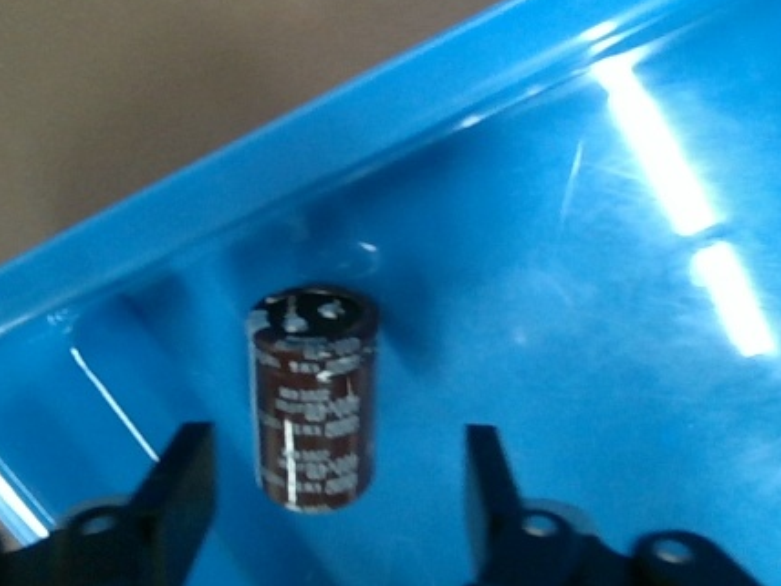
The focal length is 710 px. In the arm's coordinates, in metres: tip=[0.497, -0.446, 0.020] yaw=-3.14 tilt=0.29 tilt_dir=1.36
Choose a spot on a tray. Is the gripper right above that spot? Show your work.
Tray: at (340, 121)
Where the gripper would land: (337, 483)
Gap right in the image: about 0.005 m
Gap up in the image: about 0.089 m
Image right, in the arm's axes = (cos(yaw), sin(yaw)) = (cos(-3.14), sin(-3.14)) = (-1.000, -0.002)
Image up, in the arm's axes = (-sin(yaw), cos(yaw)) = (0.002, -1.000)
Move = gap right * image right + gap up * image up = 0.005 * (-1.000, -0.002) + 0.089 * (0.002, -1.000) = (-0.005, -0.089) m
Target = tip + move = (0.497, -0.446) + (-0.005, -0.089) = (0.492, -0.535) m
Length of the move = sqrt((-0.005)^2 + (-0.089)^2) = 0.089 m
Lined up (within 0.02 m)? 0.089 >= 0.02, so no
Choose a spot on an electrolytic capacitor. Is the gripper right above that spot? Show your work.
Electrolytic capacitor: at (316, 395)
Where the gripper would land: (337, 483)
Gap right in the image: about -0.002 m
Gap up in the image: about 0.033 m
Image right, in the arm's axes = (cos(yaw), sin(yaw)) = (cos(-3.14), sin(-3.14)) = (-1.000, -0.002)
Image up, in the arm's axes = (-sin(yaw), cos(yaw)) = (0.002, -1.000)
Move = gap right * image right + gap up * image up = -0.002 * (-1.000, -0.002) + 0.033 * (0.002, -1.000) = (0.002, -0.033) m
Target = tip + move = (0.497, -0.446) + (0.002, -0.033) = (0.499, -0.479) m
Length of the move = sqrt(0.002^2 + (-0.033)^2) = 0.033 m
Lined up (within 0.02 m)? 0.033 >= 0.02, so no
